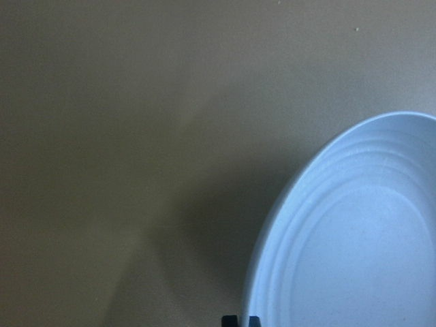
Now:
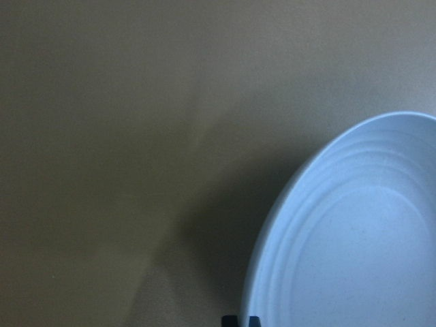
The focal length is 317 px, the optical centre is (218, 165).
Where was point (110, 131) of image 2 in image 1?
[149, 170]
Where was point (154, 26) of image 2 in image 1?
[188, 77]
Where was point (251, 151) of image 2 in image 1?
[269, 184]
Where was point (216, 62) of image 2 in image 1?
[241, 106]
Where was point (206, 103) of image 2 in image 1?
[231, 143]
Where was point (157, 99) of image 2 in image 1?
[189, 141]
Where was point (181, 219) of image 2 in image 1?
[208, 245]
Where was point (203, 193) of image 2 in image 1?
[227, 222]
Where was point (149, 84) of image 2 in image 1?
[183, 128]
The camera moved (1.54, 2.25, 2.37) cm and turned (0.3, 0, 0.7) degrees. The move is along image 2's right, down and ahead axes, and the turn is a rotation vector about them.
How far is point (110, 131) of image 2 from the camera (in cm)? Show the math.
Same point in image 1: (149, 170)
Lens distortion: small
Corrected for the turn = (149, 170) rotated by (-0.3, 0, -0.7) degrees = (149, 173)
Parallax in y = 173 - 131 = 42 px
Pixels from centre = 173 - 165 = 8 px
Depth = (focal length · move down - pixels from centre · move ahead) / parallax = (317 · 2.25 - 8 · 2.37) / 42 = (713.25 - 18.96) / 42 = 694.29 / 42 = 16.5 cm
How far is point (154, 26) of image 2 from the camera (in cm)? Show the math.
Same point in image 1: (188, 77)
Lens distortion: small
Corrected for the turn = (188, 77) rotated by (-0.3, 0, -0.7) degrees = (187, 79)
Parallax in y = 79 - 26 = 53 px
Pixels from centre = 79 - 165 = -86 px
Depth = (focal length · move down - pixels from centre · move ahead) / parallax = (317 · 2.25 - (-86) · 2.37) / 53 = (713.25 - (-203.82)) / 53 = 917.07 / 53 = 17.3 cm
